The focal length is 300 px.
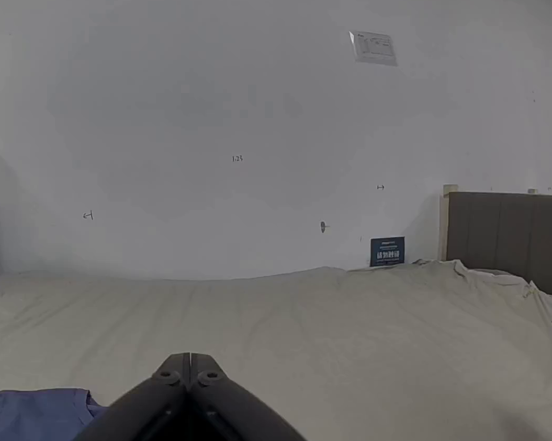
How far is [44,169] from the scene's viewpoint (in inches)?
39.74

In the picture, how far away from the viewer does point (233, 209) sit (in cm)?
116.4

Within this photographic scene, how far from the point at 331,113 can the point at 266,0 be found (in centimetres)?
59.3

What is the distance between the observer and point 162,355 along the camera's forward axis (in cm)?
51.0

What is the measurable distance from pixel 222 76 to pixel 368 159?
2.281ft

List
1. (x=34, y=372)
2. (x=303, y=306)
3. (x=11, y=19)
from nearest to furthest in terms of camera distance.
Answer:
(x=34, y=372) < (x=303, y=306) < (x=11, y=19)

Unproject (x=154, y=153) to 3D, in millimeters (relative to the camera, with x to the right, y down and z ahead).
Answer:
(-476, -275, 1093)

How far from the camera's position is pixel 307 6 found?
45.21 inches

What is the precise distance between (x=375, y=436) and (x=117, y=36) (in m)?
1.53

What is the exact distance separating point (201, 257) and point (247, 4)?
3.707 feet

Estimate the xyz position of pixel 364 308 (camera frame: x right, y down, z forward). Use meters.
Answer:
(0.250, 0.233, 0.781)

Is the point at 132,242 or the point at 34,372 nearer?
the point at 34,372

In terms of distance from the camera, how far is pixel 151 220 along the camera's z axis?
3.648 feet

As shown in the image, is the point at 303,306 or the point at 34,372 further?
the point at 303,306

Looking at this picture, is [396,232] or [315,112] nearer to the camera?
[315,112]

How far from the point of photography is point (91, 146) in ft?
3.42

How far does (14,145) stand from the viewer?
967 millimetres

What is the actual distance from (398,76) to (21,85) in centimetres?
178.6

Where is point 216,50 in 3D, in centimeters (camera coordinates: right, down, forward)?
(-20.9, -71.2, 109.9)

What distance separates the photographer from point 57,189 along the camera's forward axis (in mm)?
1029

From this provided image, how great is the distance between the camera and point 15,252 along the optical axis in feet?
3.30

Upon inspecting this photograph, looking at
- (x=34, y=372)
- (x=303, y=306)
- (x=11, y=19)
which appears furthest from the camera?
(x=11, y=19)

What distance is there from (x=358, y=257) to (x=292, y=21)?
41.63 inches
